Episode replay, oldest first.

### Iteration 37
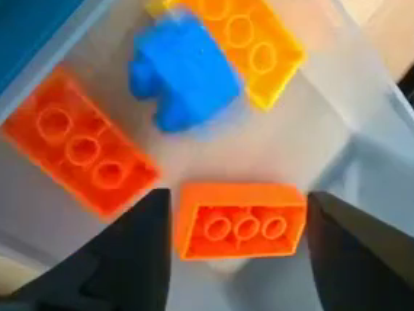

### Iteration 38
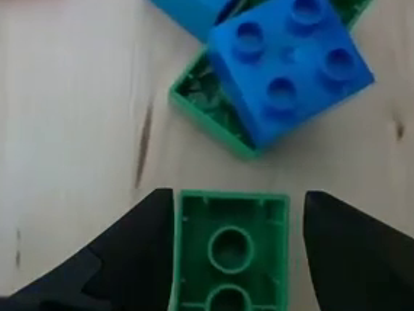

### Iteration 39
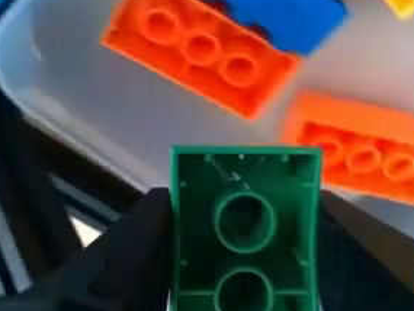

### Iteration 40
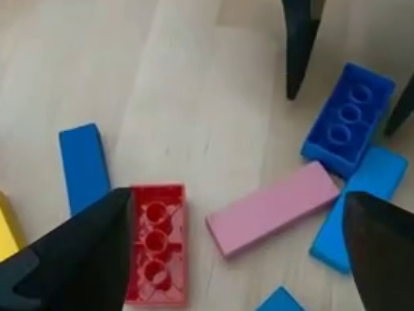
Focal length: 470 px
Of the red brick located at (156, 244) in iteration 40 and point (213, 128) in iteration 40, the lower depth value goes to the red brick located at (156, 244) in iteration 40.
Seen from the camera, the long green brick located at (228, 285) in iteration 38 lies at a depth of 132 millimeters.
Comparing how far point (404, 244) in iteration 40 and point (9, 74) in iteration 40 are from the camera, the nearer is point (404, 244) in iteration 40.
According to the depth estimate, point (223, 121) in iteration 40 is 307 millimeters from the camera.
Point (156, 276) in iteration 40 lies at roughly 250 millimeters from the camera.
